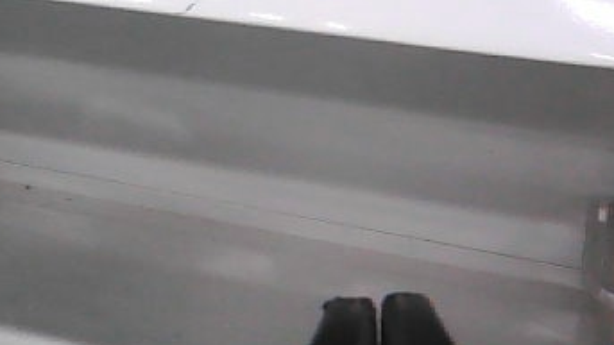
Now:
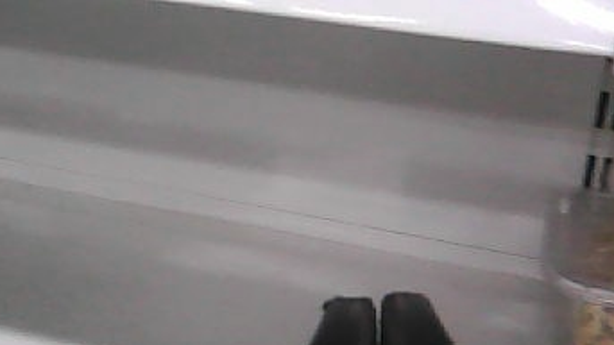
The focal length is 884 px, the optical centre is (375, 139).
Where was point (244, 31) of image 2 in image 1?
[279, 41]
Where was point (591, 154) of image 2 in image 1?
out of view
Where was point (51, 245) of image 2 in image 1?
[91, 255]
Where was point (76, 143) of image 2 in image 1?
[115, 154]
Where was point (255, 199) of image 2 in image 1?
[290, 208]
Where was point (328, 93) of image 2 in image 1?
[362, 103]
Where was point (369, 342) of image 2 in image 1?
on the gripper
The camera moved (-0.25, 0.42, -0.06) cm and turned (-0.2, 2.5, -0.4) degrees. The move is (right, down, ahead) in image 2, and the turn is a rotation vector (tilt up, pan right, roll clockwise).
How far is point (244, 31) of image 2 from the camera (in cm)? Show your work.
In image 1: (279, 41)
Lens distortion: small
Without the rotation = (279, 41) rotated by (0.2, -2.5, 0.4) degrees = (240, 36)
Parallax in y = 36 - 31 = 5 px, too small to triangulate
Depth by eye ≈ 70.3 cm
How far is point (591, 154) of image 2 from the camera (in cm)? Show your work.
In image 1: out of view, so can't triangulate
Depth by eye ≈ 65.1 cm
